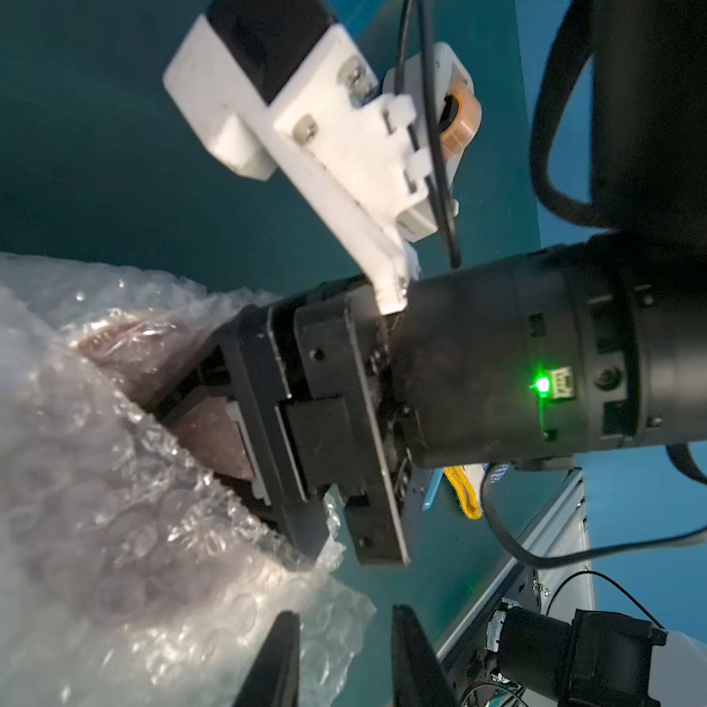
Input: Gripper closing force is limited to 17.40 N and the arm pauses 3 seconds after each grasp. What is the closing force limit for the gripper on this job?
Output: 17.40 N
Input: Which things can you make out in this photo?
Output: I can see bubble wrap, a black robot arm with a gripper, a white bracket, black cables, a dark green work surface, something yellow and white, and a dark mechanical device at the lower right.
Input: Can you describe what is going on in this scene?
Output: A black robot arm with a gripper reaches in from the right toward clear bubble wrap on a dark green surface. A white bracket and black cables are near the gripper, and a small green light glows on the arm. Part of another dark mechanical device is visible at the lower right.
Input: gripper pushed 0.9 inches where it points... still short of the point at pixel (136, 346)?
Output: yes
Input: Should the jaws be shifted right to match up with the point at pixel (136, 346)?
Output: no
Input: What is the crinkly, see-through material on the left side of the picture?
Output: It is a sheet or bag of clear bubble wrap.
